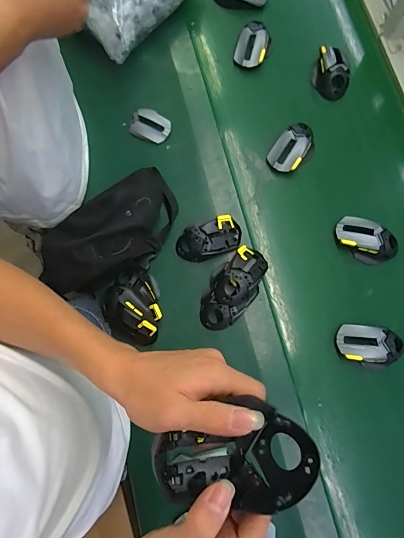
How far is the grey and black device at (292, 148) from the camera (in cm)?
68.8
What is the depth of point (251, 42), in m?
0.72
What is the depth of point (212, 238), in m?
0.63
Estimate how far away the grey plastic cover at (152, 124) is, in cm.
69.8
